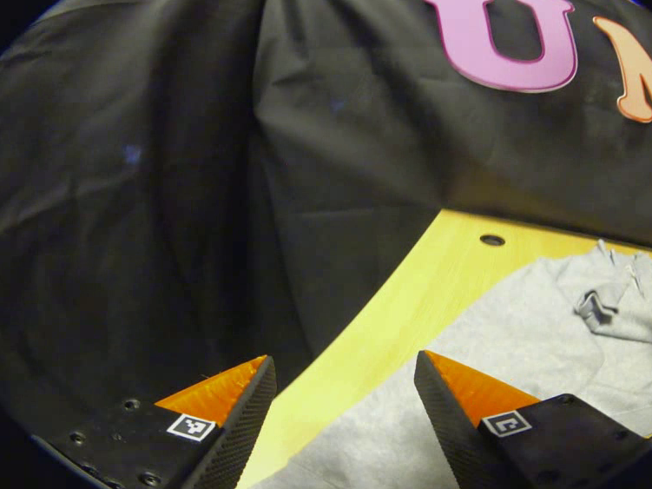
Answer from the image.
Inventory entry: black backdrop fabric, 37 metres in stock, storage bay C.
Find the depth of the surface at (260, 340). It's 66.3 centimetres away.
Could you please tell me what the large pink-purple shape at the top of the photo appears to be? It appears to be a decorative cut-out letter, probably a U, though its top is out of view.
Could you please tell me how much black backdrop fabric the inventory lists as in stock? The inventory lists 37 metres of black backdrop fabric in stock.
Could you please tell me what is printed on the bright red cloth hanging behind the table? The cloth hanging behind the table is actually black rather than bright red, and the coloured letter shapes on it look like attached cut-outs.
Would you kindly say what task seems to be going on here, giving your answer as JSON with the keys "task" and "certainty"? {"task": "handling a garment laid on a table with a two-fingered gripper, possibly to fold or flatten it", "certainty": "moderate"}
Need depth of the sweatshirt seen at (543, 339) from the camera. I'd say 22.8 centimetres.
